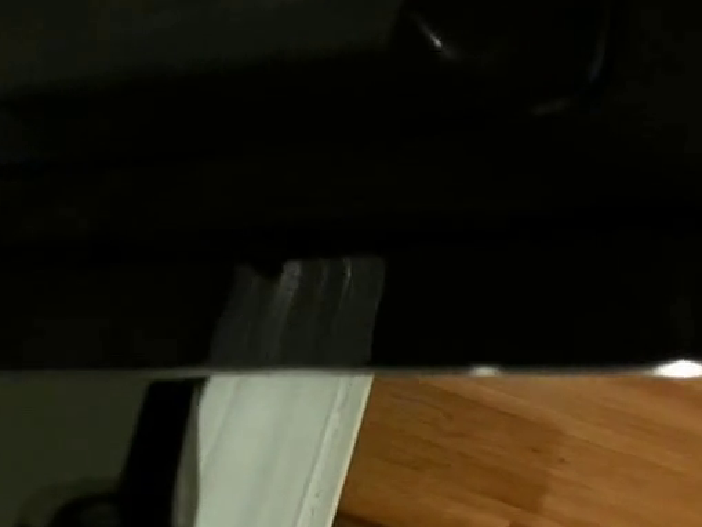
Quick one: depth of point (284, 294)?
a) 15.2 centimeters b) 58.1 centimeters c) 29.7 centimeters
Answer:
a
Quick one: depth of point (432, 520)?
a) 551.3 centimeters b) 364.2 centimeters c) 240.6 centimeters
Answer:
c
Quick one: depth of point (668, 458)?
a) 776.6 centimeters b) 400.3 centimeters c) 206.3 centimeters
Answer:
c
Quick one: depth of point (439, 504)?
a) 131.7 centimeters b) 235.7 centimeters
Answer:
b
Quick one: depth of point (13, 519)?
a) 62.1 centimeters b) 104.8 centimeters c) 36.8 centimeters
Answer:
c
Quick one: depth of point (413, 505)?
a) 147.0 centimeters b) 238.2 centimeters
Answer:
b
